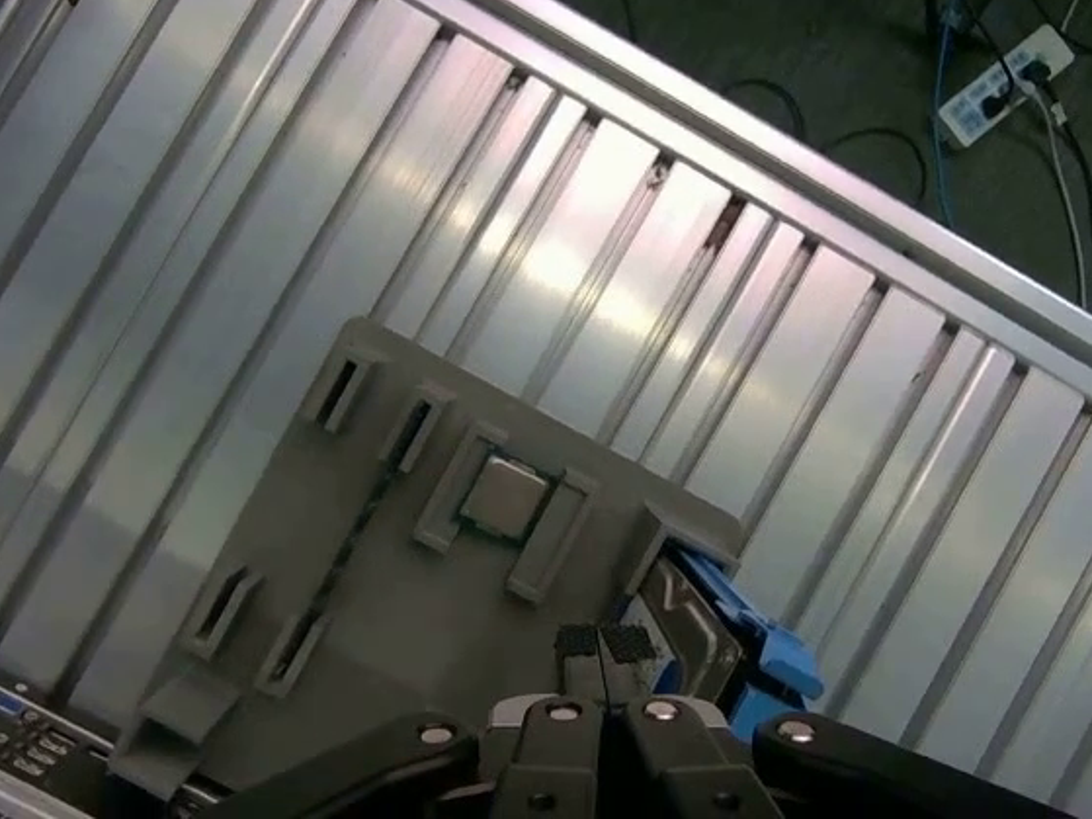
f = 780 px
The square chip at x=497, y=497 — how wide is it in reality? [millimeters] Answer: 31 mm
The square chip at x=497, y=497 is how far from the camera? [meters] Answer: 0.344 m
